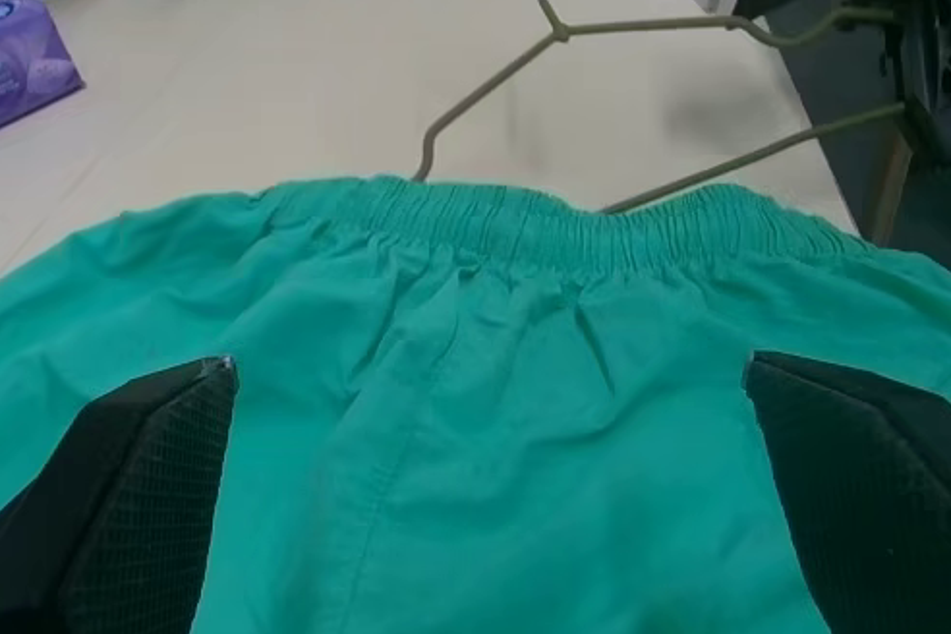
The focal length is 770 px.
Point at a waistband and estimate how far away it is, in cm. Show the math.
Location: (495, 223)
Endpoints: (272, 221), (846, 234)
Size in pixels = sqrt((846 - 272)^2 + (234 - 221)^2) = 574 px
Actual size: about 19.0 cm
Depth = focal length * actual size / size in pixels = 770 * 19.0 / 574 = 25.5 cm
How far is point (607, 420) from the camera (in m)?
0.196
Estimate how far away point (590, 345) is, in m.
0.219
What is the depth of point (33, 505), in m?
0.067
